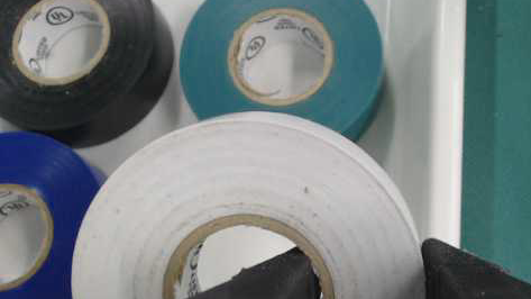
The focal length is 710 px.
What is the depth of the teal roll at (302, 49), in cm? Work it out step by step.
Real size ≈ 7.1 cm
Edge pixels: (185, 34), (381, 60)
Size in pixels = √((381 − 185)² + (60 − 34)²) = 198 px
Distance from the camera = focal length × real size ÷ size in pixels = 710 × 7.1 ÷ 198 = 25.5 cm
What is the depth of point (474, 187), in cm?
25.4
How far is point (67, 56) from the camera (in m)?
0.275
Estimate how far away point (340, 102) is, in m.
0.245
